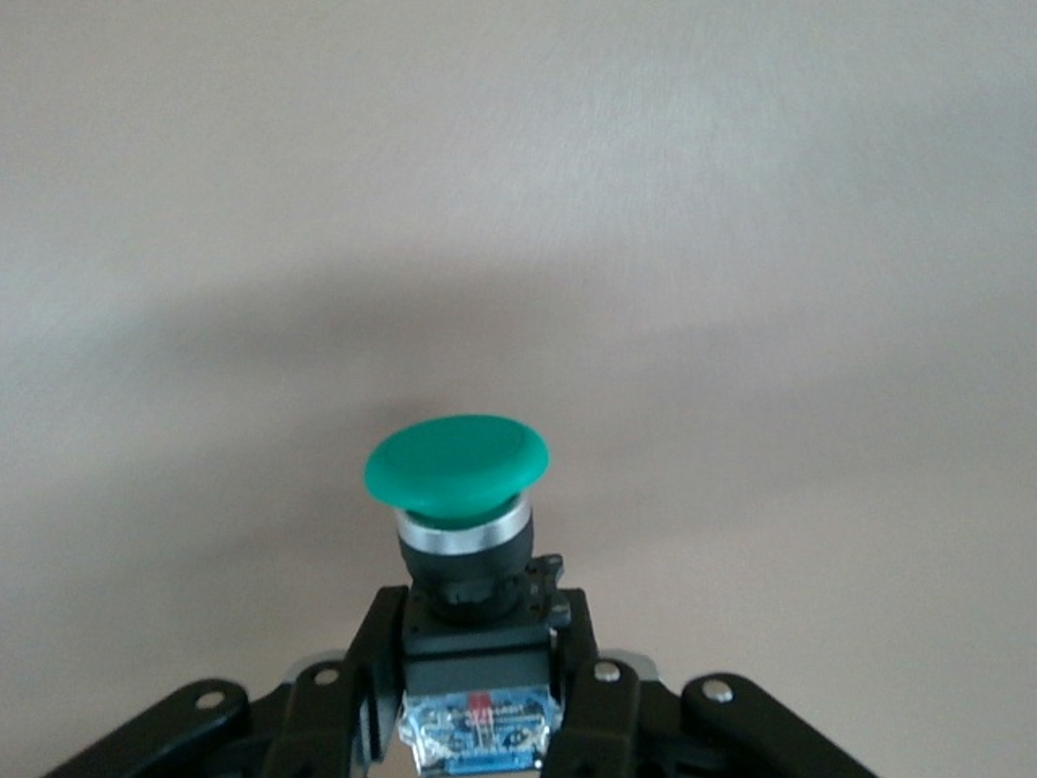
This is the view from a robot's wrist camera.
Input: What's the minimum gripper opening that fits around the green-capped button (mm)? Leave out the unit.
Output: 37
